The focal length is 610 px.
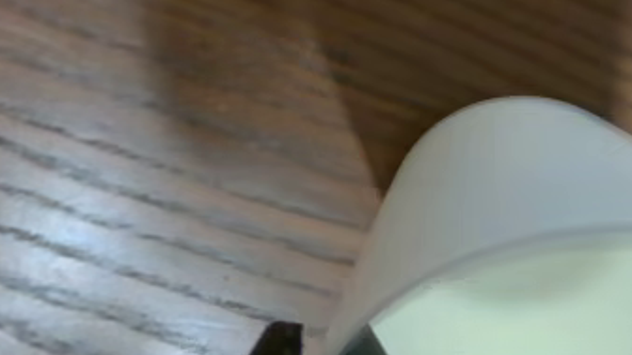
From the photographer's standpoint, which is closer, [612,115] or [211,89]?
[211,89]

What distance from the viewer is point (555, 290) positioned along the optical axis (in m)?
0.16

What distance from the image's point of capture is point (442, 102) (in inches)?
5.92

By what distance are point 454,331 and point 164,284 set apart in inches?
2.89

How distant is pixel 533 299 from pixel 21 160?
0.425 ft

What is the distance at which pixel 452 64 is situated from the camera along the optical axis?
0.15 m

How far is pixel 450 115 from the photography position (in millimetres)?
152

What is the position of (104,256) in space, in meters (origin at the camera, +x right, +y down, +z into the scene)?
(-0.052, 0.019, 0.150)

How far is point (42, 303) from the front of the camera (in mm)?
152

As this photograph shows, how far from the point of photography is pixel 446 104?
5.94 inches

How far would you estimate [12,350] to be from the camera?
155mm

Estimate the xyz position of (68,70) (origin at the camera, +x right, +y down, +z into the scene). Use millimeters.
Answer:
(-56, -24, 135)

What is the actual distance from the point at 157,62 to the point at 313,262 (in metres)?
0.06

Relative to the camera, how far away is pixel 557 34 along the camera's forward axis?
15.0 cm

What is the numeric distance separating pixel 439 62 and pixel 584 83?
0.04 meters

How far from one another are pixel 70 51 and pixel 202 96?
31mm

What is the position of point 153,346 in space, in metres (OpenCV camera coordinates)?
(-0.042, 0.044, 0.161)

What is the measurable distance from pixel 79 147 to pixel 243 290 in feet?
0.18

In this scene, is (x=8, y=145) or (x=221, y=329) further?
(x=221, y=329)

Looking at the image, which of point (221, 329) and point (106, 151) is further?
point (221, 329)

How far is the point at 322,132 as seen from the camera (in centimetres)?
14.9
